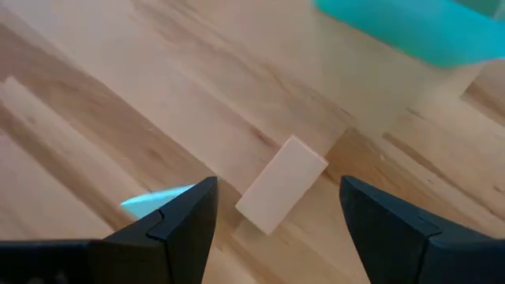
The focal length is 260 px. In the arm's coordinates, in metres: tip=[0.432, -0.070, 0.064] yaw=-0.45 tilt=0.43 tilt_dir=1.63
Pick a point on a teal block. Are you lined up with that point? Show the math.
Teal block: at (443, 32)
Going straight down, the gripper lands at: (293, 172)
Gap right in the image ≈ 0.076 m
Gap up in the image ≈ 0.073 m
Image right, in the arm's axes = (cos(yaw), sin(yaw)) = (cos(-0.45), sin(-0.45)) = (0.900, -0.435)
Image up, in the arm's axes = (-sin(yaw), cos(yaw)) = (0.435, 0.900)
Move = gap right × image right + gap up × image up = 0.076 × (0.900, -0.435) + 0.073 × (0.435, 0.900) = (0.100, 0.033) m
New position = tip + move = (0.432, -0.070) + (0.100, 0.033) = (0.532, -0.037) m
Distance to move = √(0.100² + 0.033²) = 0.105 m
Lined up (within 0.02 m)? 0.105 ≥ 0.02, so no
